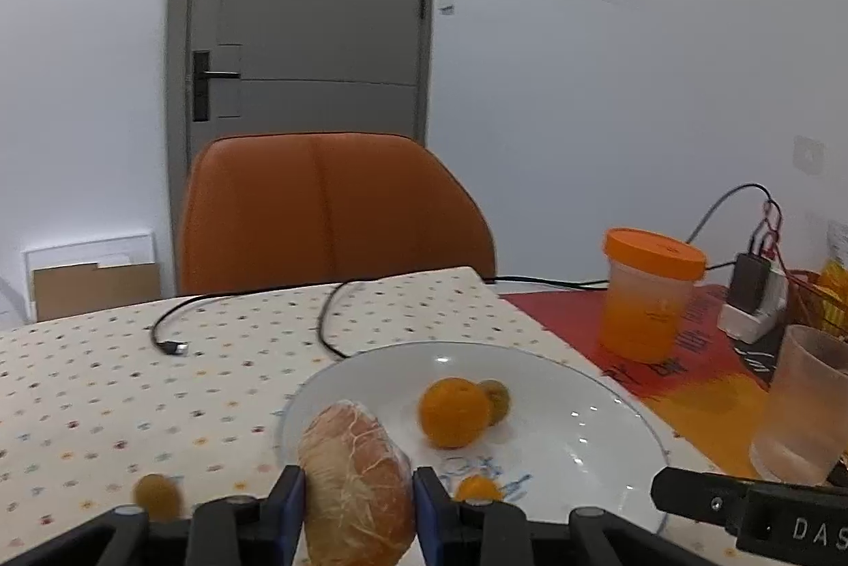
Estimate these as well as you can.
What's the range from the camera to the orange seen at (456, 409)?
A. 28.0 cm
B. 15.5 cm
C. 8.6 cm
A.
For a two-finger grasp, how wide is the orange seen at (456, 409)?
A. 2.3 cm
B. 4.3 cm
B.
